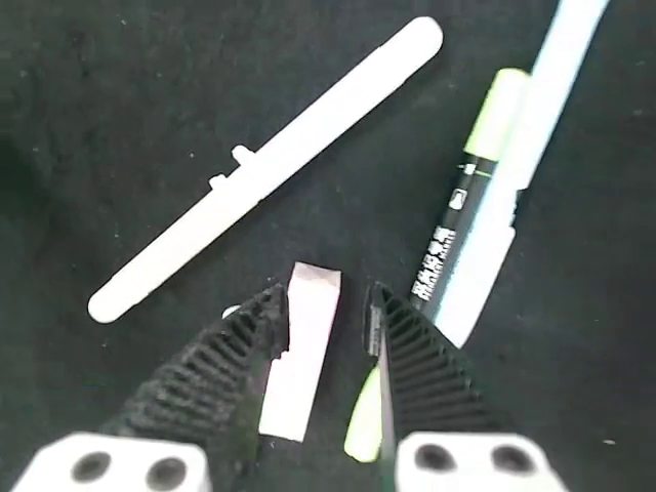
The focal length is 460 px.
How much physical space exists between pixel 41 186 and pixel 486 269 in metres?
0.150

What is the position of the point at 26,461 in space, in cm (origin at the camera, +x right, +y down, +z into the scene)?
(-12.3, 9.2, 19.4)

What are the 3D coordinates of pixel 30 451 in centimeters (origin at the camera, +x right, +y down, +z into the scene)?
(-12.0, 8.7, 19.2)

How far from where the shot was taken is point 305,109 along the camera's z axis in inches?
5.70

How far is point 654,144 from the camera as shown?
5.53 inches

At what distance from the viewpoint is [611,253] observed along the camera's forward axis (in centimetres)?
15.1

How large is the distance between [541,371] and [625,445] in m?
0.046

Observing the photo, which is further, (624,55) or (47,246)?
(47,246)

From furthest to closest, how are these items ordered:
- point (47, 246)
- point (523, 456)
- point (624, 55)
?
1. point (47, 246)
2. point (624, 55)
3. point (523, 456)

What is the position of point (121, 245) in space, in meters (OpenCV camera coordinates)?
(-0.069, 0.002, 0.162)

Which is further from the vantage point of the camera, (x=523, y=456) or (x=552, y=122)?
(x=552, y=122)

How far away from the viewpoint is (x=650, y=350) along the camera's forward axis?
0.160m

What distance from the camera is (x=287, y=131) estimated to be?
0.140 m

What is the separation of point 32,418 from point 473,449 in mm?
182

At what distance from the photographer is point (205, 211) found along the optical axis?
0.147 meters

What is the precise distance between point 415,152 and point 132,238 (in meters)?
0.099

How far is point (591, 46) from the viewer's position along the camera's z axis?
0.441 ft

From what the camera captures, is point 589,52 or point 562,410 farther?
point 562,410

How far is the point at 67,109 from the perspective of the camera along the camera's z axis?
15.0 cm

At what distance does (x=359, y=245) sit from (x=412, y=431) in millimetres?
80

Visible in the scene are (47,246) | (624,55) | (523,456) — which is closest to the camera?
(523,456)

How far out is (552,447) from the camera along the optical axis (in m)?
0.174

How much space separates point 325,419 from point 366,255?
6.8 cm
